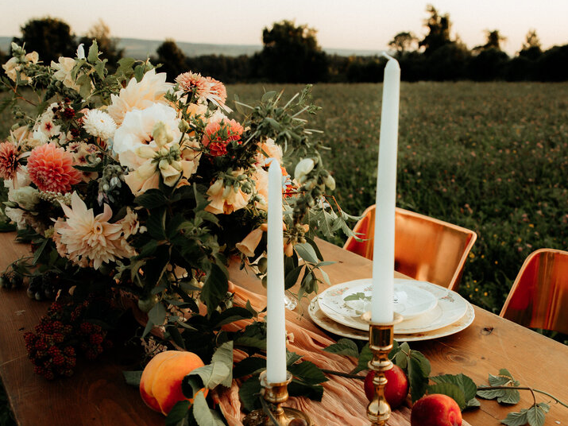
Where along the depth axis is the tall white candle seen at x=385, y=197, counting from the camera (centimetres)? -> About 59.7 cm
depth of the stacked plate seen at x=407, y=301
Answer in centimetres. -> About 115.2 cm
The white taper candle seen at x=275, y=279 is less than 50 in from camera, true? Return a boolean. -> True
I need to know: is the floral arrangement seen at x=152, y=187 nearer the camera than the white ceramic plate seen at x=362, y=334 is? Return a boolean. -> True
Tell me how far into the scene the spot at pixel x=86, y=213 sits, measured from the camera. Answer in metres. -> About 0.899 m
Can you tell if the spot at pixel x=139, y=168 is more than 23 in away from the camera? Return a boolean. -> True
